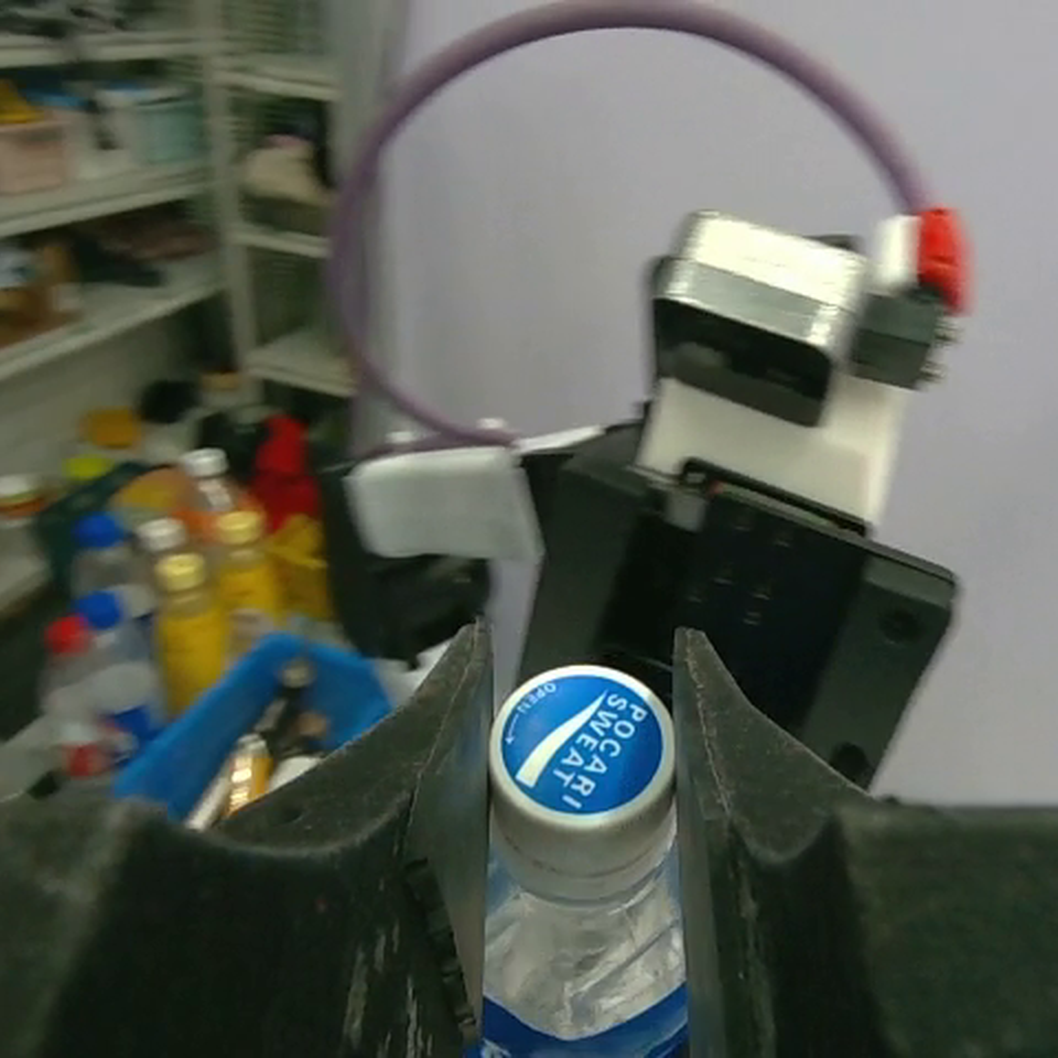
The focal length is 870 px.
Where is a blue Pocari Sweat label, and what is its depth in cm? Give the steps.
Pixel: (585, 739)
Endpoints: (583, 675), (583, 814)
Apparent size = 814 − 675 = 139 px
Real size ≈ 2.2 cm
Distance from the camera = focal length × real size ÷ apparent size = 870 × 2.2 ÷ 139 = 13.8 cm
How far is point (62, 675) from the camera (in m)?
0.71
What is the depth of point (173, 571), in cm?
74.7
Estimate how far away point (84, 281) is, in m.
2.10
